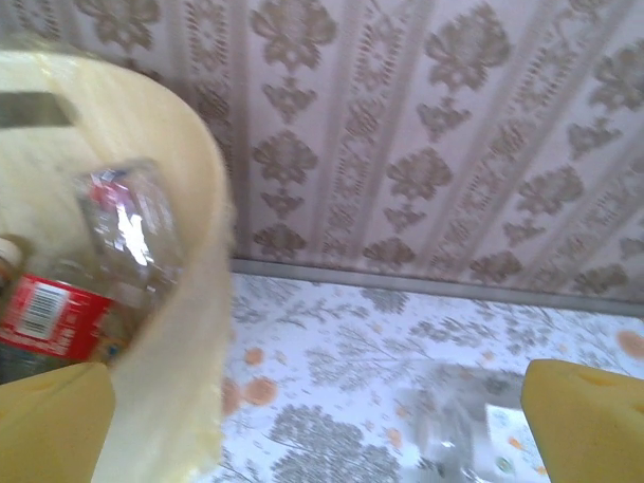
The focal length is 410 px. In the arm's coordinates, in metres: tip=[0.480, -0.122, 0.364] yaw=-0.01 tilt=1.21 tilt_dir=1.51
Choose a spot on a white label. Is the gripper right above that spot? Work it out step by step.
White label: at (46, 305)
Spot straight below the gripper: below the image
Offset right in the image ≈ -0.161 m
Offset up in the image ≈ 0.110 m
Image right, in the arm's axes = (cos(yaw), sin(yaw)) = (cos(-0.01), sin(-0.01)) = (1.000, -0.010)
Image up, in the arm's axes = (-sin(yaw), cos(yaw)) = (0.010, 1.000)
Move = offset right × image right + offset up × image up = -0.161 × (1.000, -0.010) + 0.110 × (0.010, 1.000) = (-0.160, 0.112) m
Target = tip + move = (0.480, -0.122) + (-0.160, 0.112) = (0.320, -0.010) m
Length of the move = √((-0.160)² + 0.112²) = 0.195 m
Lined up (within 0.02 m)? 0.195 ≥ 0.02, so no
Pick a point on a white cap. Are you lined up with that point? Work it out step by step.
White cap: at (5, 249)
Spot straight below the gripper: below the image
Offset right in the image ≈ -0.227 m
Offset up in the image ≈ 0.173 m
Image right, in the arm's axes = (cos(yaw), sin(yaw)) = (cos(-0.01), sin(-0.01)) = (1.000, -0.010)
Image up, in the arm's axes = (-sin(yaw), cos(yaw)) = (0.010, 1.000)
Move = offset right × image right + offset up × image up = -0.227 × (1.000, -0.010) + 0.173 × (0.010, 1.000) = (-0.225, 0.175) m
Target = tip + move = (0.480, -0.122) + (-0.225, 0.175) = (0.255, 0.053) m
Length of the move = √((-0.225)² + 0.175²) = 0.285 m
Lined up (within 0.02 m)? 0.285 ≥ 0.02, so no
